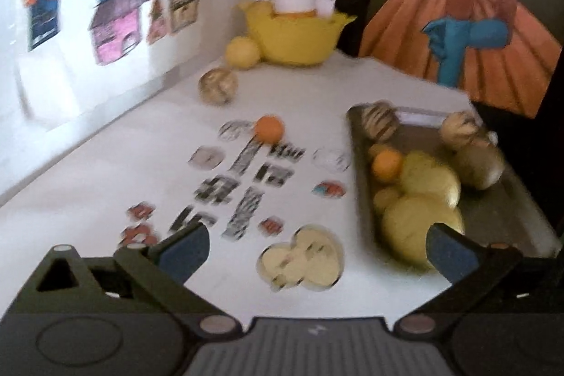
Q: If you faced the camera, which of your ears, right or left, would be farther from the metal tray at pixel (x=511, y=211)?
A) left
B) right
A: B
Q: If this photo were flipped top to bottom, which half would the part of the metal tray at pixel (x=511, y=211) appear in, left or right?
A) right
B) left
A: A
